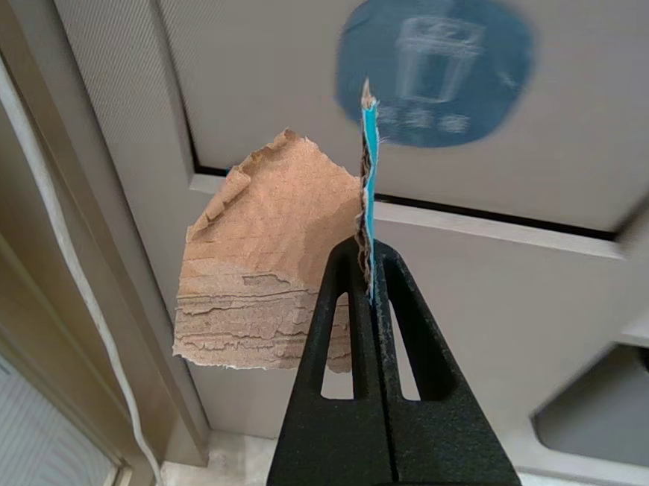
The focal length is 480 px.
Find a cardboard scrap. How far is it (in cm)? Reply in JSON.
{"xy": [280, 215], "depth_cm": 15.1}
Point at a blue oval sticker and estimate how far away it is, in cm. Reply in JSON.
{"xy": [442, 51], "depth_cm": 24.3}
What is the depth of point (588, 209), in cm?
32.5
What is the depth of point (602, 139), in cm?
27.6
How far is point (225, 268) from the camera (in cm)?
15.0
